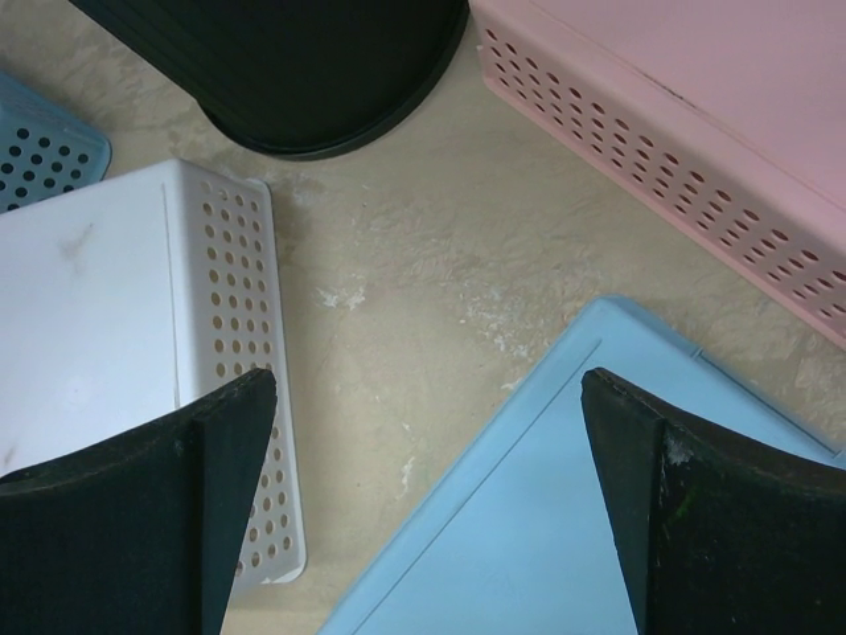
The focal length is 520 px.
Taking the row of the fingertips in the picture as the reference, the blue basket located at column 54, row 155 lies above it.
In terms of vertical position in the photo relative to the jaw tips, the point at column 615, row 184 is further up.
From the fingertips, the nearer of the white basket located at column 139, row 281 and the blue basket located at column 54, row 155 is the white basket.
